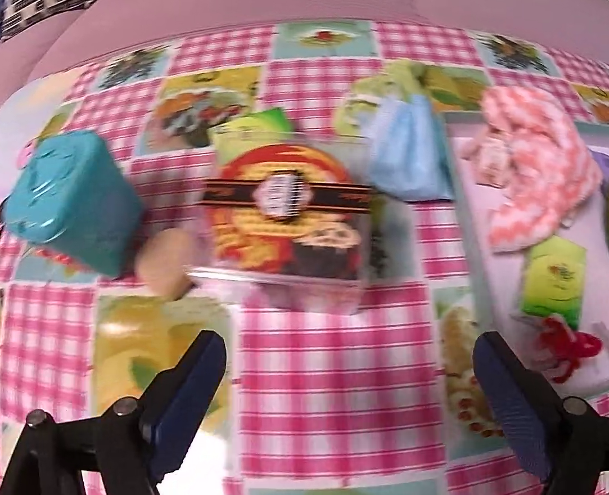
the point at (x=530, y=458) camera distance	6.0 cm
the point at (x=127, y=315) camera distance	22.7 cm
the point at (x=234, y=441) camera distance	18.6 cm
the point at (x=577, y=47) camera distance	36.2 cm
